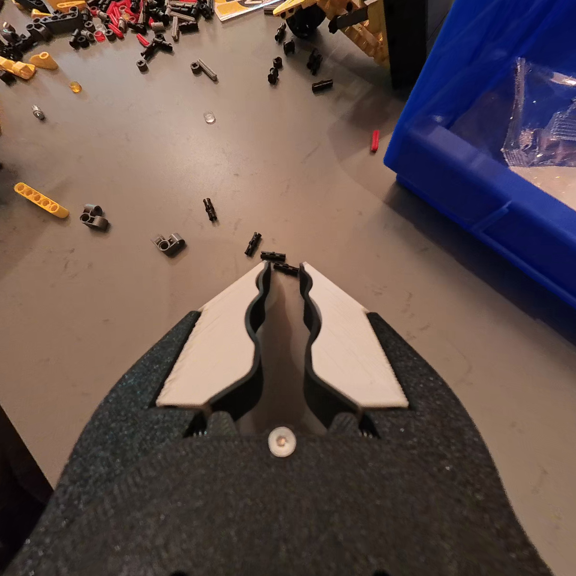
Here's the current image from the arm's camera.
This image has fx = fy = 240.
camera-to-blue bin @ 483,174 distance:
11.1 centimetres.
the short black pin @ 286,268 distance from lens:
15.3 centimetres.
farthest of point 191,413 and point 507,437:
Point 507,437.
